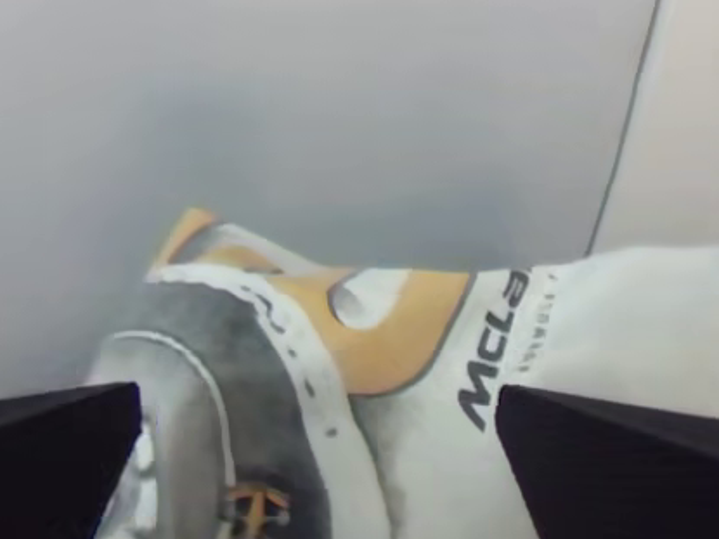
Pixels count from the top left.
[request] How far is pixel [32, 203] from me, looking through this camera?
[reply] 34.1 centimeters
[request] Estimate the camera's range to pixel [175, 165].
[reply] 36.8 centimeters
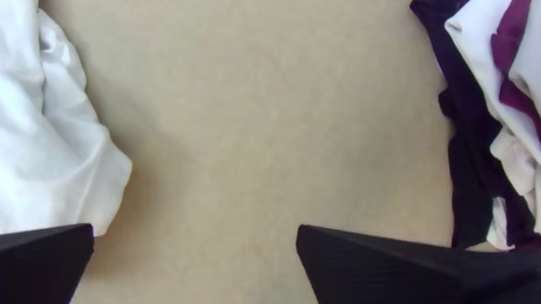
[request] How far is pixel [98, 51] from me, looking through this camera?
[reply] 25.1 centimeters
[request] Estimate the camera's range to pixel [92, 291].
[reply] 24.3 centimeters
